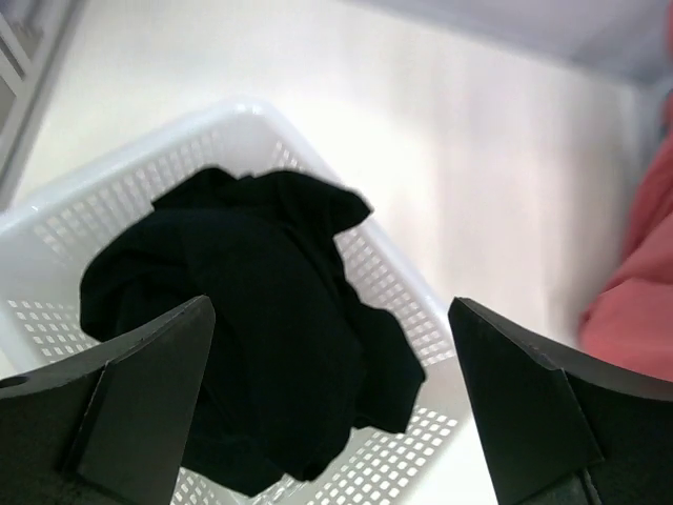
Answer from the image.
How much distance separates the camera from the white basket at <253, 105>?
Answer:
37.0 cm.
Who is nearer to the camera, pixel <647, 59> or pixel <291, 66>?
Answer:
Pixel <291, 66>.
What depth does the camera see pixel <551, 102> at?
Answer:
63.5 cm.
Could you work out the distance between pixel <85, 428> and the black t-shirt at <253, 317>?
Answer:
19.2 cm.
